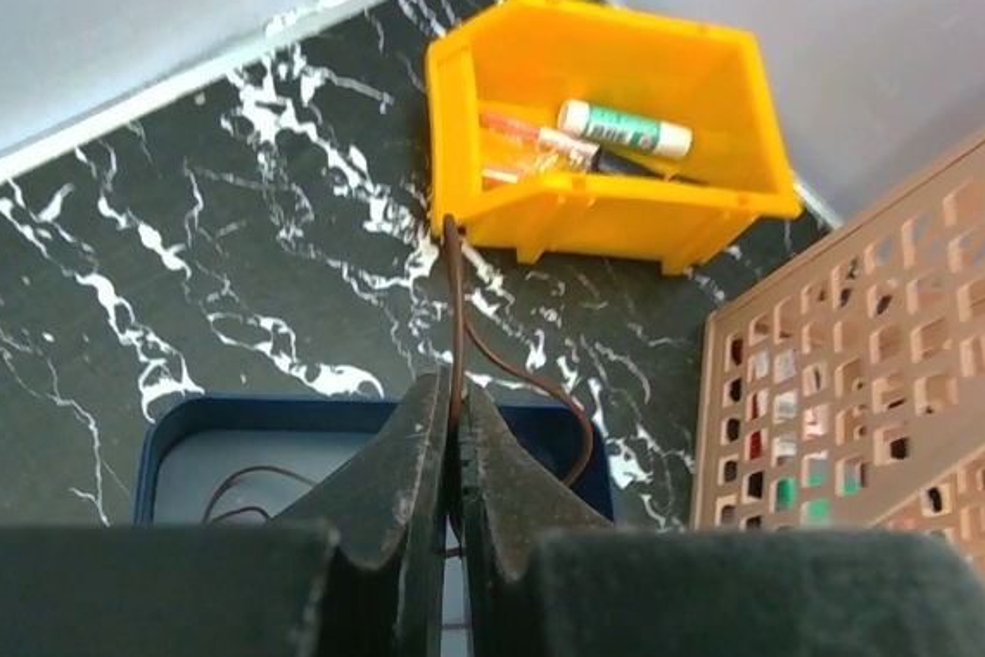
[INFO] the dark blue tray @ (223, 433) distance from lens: 32.9 centimeters
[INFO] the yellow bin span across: 18.7 centimeters
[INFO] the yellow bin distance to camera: 41.5 centimeters
